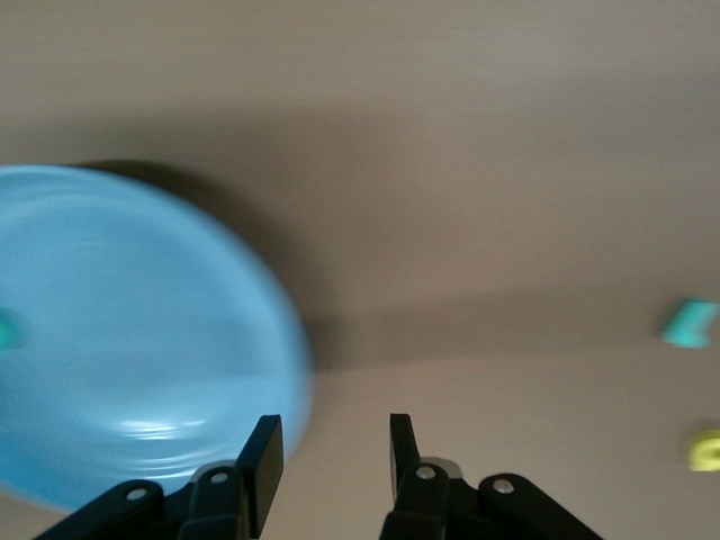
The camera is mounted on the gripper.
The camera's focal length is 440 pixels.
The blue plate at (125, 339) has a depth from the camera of 22.1 cm.
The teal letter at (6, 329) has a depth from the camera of 21.6 cm.
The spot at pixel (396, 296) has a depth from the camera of 22.2 cm.
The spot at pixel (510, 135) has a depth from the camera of 19.2 cm.
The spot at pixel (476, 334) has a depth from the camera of 23.2 cm.
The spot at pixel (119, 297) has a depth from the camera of 21.2 cm.
